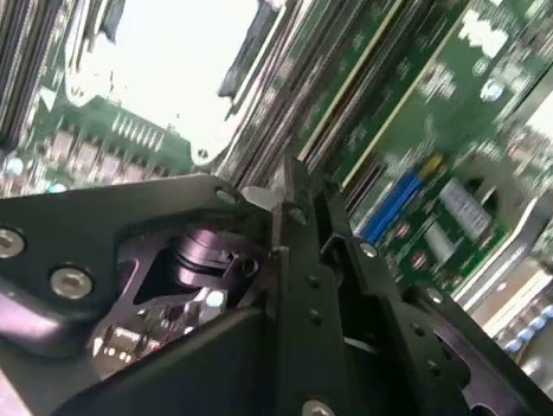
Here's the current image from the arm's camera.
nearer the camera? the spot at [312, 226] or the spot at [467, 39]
The spot at [312, 226]
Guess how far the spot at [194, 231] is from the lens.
10.7 centimetres
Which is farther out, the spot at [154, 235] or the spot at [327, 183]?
The spot at [327, 183]
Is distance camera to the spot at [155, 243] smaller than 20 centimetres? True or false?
True
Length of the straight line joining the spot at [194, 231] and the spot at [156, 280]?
1.4 centimetres
